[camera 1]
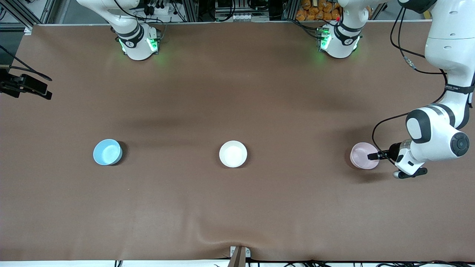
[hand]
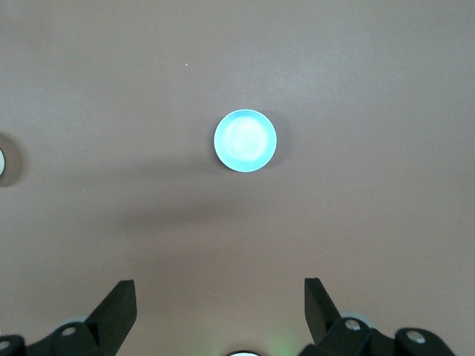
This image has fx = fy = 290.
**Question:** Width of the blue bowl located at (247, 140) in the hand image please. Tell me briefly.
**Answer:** 124 millimetres or so.

